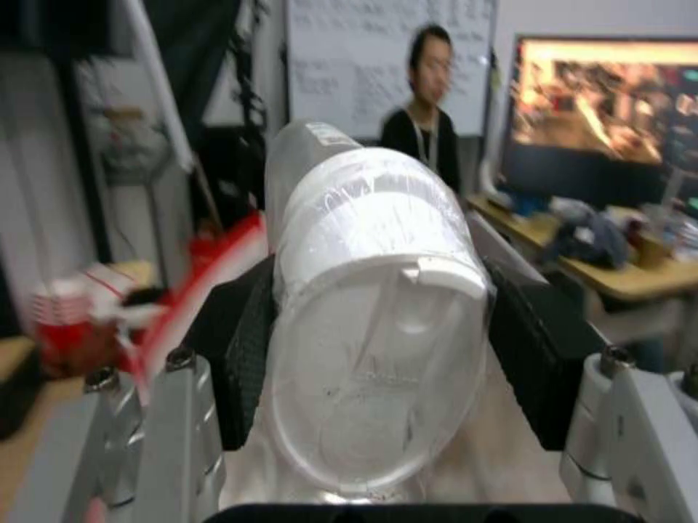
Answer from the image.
How far back from the lens is the spot at column 449, row 168? Roughly is fine.
Looks like 6 ft.

How far back from the lens is the spot at column 474, row 165? Roughly is fine.
Looks like 10 ft.

How far back from the lens is the spot at column 274, row 54? Roughly is fine.
Looks like 8 ft.

How far back from the lens is the spot at column 549, row 179? Roughly is fine.
Looks like 4 ft.

How far back from the lens is the spot at column 102, row 266? Roughly is fine.
Looks like 4 ft.

